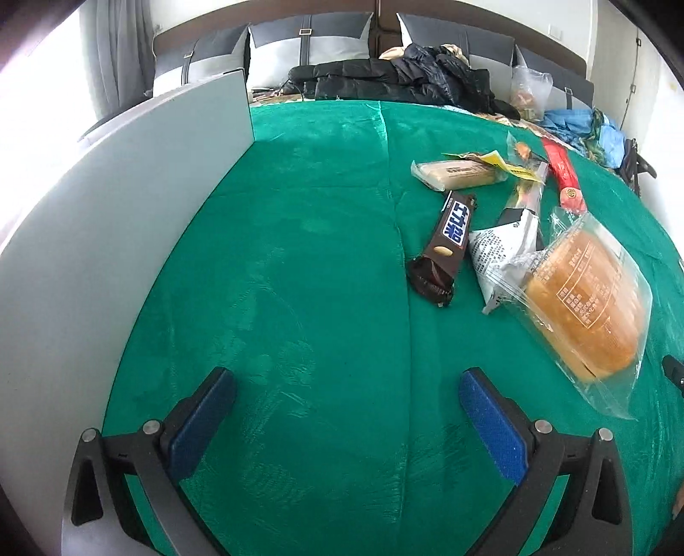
1. Give the depth of the brown chocolate bar at (449,243) relative to the camera. No need to be exact.
5 in
2. The pale cake bar at (457,173) or the white printed packet at (505,248): which one is nearer the camera?
the white printed packet
3. whether pixel (167,424) is farther from the viewer than the grey box wall at (128,213)
no
4. What's the range from the camera to the green cloth at (299,256)? No need to be exact.
6 in
